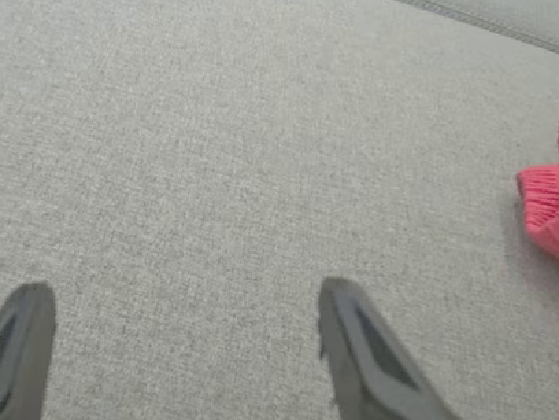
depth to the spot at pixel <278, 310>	0.224 metres
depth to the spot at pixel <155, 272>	0.217 metres
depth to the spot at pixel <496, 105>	0.390 metres
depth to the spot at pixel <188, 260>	0.225 metres
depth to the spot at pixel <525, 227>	0.275 metres
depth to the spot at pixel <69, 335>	0.191 metres
